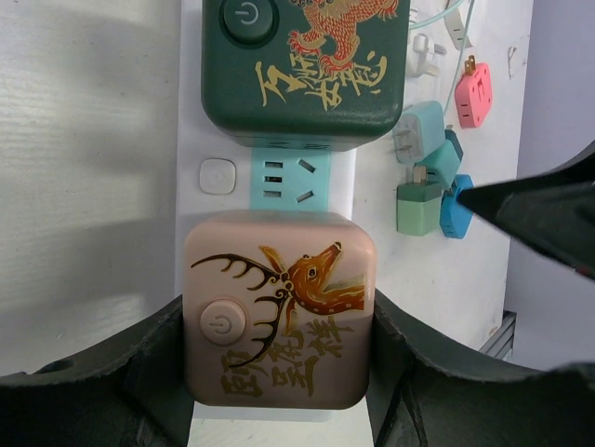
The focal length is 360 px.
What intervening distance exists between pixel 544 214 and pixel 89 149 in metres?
0.22

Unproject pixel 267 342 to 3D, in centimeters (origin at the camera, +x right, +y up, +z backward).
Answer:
(-1.0, -3.2, -10.0)

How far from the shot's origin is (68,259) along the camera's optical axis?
146 millimetres

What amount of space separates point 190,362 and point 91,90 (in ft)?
0.41

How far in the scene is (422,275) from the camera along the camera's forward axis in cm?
38.4

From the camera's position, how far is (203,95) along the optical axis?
99 millimetres

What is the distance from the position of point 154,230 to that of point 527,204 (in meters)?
0.19

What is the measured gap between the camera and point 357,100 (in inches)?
3.83

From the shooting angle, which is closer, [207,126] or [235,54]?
[235,54]

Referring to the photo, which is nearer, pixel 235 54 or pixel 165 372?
pixel 165 372

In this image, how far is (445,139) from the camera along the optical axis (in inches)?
13.11

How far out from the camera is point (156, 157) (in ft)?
0.55

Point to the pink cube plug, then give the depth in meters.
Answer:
[279, 280], 0.099 meters

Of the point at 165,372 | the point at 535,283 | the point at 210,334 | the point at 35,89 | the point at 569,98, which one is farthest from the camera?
the point at 535,283

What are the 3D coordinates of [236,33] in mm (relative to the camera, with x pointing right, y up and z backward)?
(-17, 50, -93)

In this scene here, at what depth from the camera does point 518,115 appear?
0.57 m

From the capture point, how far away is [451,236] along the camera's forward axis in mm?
414

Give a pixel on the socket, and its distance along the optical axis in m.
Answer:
(191, 196), 0.148 m

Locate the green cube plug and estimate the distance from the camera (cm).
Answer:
(306,66), 9.6 cm

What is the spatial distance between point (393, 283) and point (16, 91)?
0.991 ft
